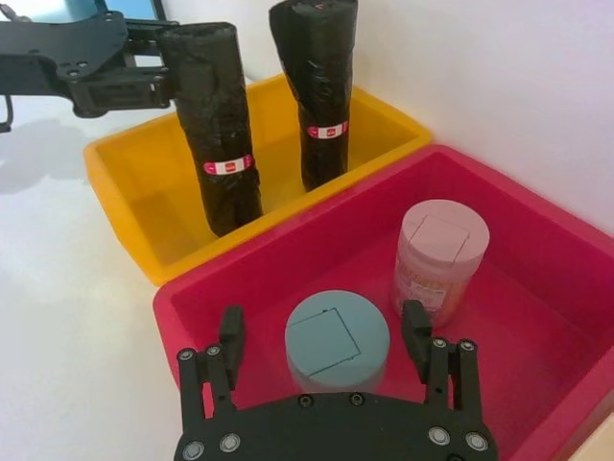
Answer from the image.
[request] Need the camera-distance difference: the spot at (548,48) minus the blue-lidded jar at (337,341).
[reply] 4.5 cm
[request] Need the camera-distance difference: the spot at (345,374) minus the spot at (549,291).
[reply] -9.5 cm
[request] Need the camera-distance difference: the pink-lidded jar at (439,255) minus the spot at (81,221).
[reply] -14.6 cm
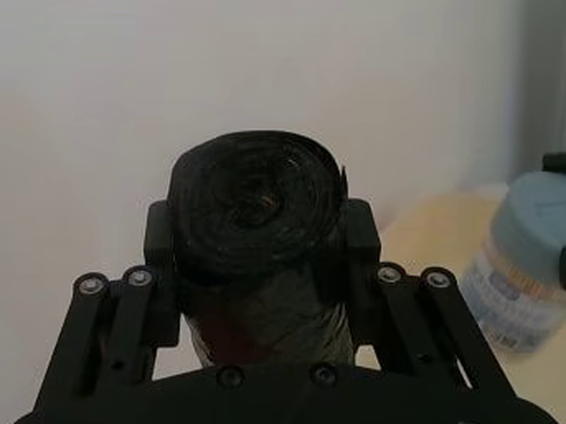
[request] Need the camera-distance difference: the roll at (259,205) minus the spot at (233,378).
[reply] 4.6 cm
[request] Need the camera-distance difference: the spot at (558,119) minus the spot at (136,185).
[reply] 46.9 cm
